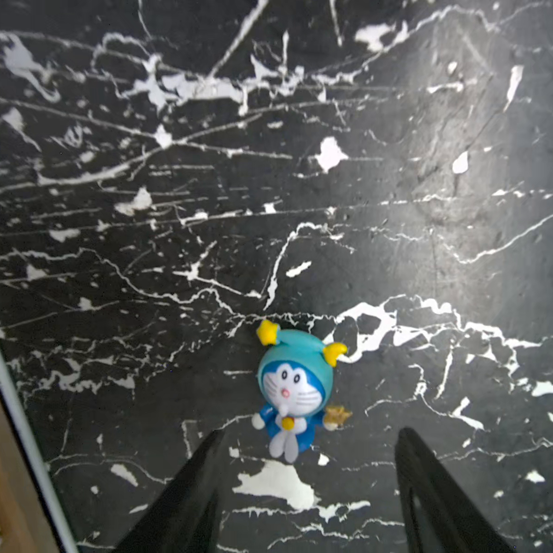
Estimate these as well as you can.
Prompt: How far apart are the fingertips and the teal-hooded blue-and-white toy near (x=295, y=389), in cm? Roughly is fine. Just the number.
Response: 2

